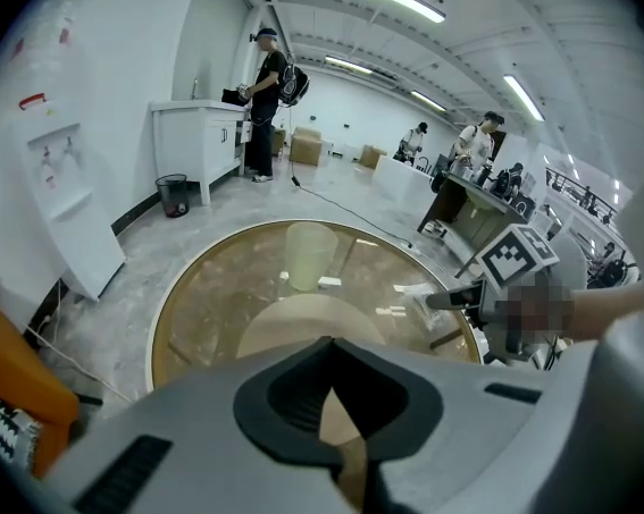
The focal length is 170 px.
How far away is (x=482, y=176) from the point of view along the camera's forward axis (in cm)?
106.9

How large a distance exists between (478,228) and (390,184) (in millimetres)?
1879

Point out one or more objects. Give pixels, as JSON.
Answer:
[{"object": "cup", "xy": [311, 252]}]

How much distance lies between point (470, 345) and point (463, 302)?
184 millimetres

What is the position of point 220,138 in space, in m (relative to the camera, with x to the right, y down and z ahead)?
(-0.863, -0.992, 1.175)

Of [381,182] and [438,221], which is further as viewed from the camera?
[381,182]

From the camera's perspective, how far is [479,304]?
0.562 feet

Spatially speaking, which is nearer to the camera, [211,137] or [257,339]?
[257,339]

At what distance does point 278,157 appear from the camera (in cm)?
297.6

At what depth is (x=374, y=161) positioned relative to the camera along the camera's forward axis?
500.4 cm

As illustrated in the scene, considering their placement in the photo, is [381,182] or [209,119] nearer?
[209,119]

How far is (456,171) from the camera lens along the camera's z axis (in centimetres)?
141.9

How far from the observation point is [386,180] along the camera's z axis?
9.900 feet

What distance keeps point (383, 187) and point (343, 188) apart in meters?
1.183

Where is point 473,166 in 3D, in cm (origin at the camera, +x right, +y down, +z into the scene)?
(146.9, -89.6, 122.2)

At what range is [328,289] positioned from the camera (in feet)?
1.946

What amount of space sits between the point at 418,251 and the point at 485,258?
1.458 m

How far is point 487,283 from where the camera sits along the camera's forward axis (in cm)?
16.5
